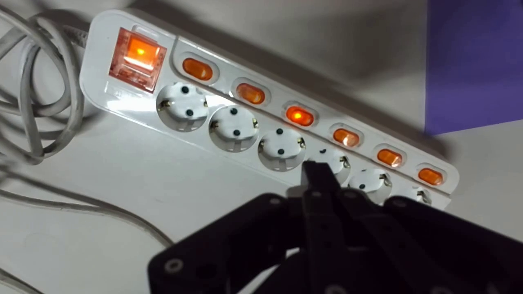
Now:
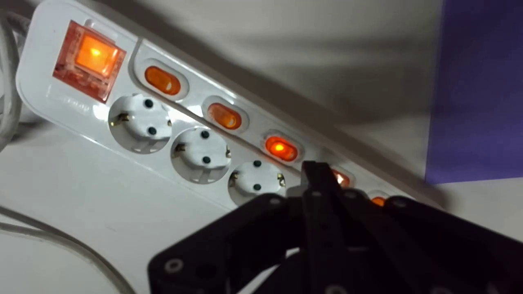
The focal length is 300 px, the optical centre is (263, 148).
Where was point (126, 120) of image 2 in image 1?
[168, 106]
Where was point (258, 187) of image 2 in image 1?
[282, 151]
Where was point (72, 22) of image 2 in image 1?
[121, 29]
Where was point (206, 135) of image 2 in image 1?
[234, 112]
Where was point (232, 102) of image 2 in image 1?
[255, 81]
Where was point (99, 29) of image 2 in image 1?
[143, 32]
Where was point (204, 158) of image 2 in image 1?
[234, 131]
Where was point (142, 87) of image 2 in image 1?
[181, 76]
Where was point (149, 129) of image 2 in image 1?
[187, 111]
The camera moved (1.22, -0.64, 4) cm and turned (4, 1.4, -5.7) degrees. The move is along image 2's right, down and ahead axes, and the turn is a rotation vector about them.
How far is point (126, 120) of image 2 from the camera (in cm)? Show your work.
In image 1: (168, 106)
Lens distortion: small
Corrected for the turn = (168, 106) rotated by (-4, -1.4, 5.7) degrees = (164, 117)
Shift in x = 164 − 126 = 38 px
Pixels from centre = 164 − 263 = -99 px
Depth = (focal length × move right − pixels from centre × move ahead) / shift = (300 × 1.22 − (-99) × 4) / 38 = (366 − (-396)) / 38 = 762 / 38 = 20.1 cm
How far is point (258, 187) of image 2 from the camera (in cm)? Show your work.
In image 1: (282, 151)
Lens distortion: small
Corrected for the turn = (282, 151) rotated by (-4, -1.4, 5.7) degrees = (273, 173)
Shift in x = 273 − 258 = 15 px
Pixels from centre = 273 − 263 = 10 px
Depth = (focal length × move right − pixels from centre × move ahead) / shift = (300 × 1.22 − 10 × 4) / 15 = (366 − 40) / 15 = 326 / 15 = 21.7 cm
